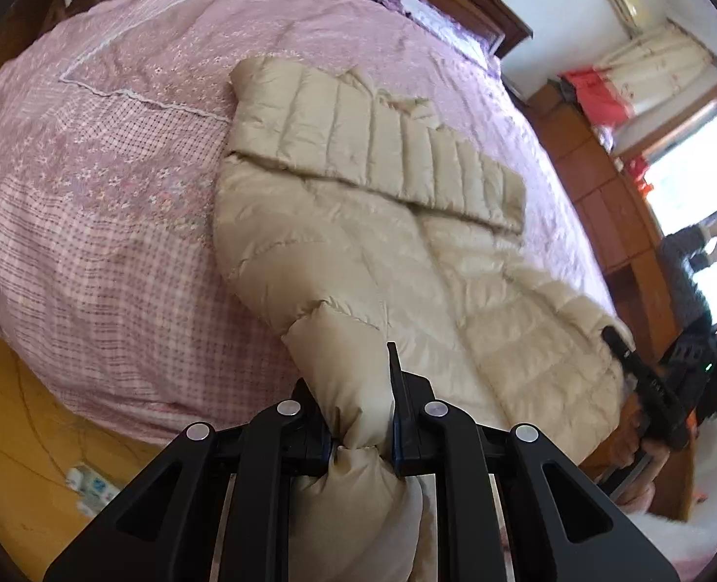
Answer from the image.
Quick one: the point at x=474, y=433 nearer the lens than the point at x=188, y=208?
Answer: yes
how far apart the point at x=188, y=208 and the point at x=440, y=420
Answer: The point at x=440, y=420 lies at a distance from the point at x=188, y=208 of about 0.224 m.
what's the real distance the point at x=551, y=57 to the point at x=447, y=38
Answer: Straight-line distance, the point at x=551, y=57 to the point at x=447, y=38: 1.180 m.
